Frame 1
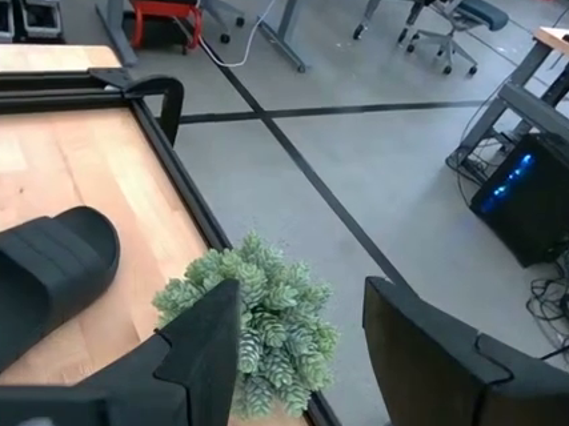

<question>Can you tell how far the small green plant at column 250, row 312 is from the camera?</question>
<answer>0.32 m</answer>
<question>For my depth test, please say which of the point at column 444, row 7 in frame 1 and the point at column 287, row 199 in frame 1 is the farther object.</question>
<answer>the point at column 444, row 7 in frame 1</answer>
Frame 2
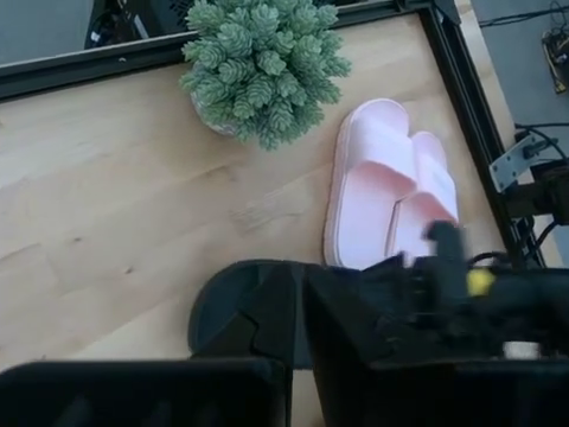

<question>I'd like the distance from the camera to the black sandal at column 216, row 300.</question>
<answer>0.37 m</answer>
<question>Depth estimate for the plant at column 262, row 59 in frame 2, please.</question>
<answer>0.30 m</answer>
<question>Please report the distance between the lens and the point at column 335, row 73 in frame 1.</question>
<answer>3.23 m</answer>
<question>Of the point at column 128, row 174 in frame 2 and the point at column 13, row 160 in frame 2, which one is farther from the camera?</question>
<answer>the point at column 128, row 174 in frame 2</answer>
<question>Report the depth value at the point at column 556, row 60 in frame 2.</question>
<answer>3.40 m</answer>
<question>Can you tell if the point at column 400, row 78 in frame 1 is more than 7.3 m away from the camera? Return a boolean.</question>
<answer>false</answer>
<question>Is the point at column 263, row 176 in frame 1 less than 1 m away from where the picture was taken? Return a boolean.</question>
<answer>false</answer>
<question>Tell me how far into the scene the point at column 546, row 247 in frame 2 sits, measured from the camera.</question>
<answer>0.76 m</answer>
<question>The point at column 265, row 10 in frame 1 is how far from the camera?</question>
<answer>3.51 m</answer>
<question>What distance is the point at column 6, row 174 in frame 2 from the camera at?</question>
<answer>0.29 m</answer>
